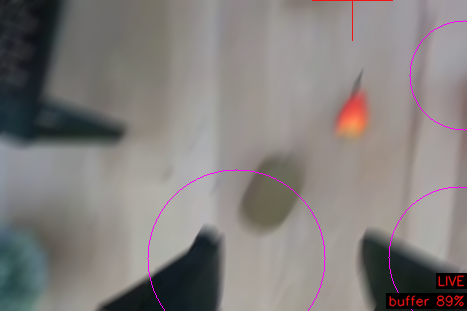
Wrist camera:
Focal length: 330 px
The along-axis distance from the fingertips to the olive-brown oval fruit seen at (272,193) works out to 7.0 inches.
